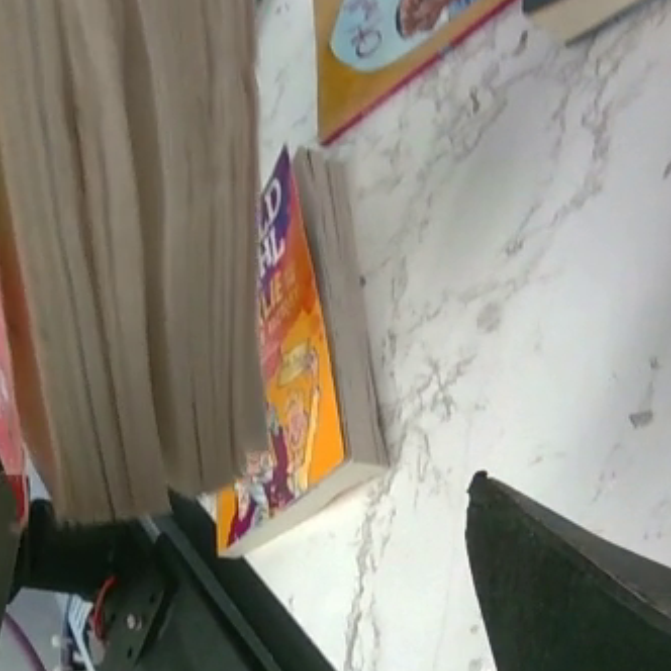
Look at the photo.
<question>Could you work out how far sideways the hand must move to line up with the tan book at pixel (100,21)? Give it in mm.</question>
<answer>17 mm left</answer>
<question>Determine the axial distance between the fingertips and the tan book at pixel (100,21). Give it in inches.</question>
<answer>0.7 in</answer>
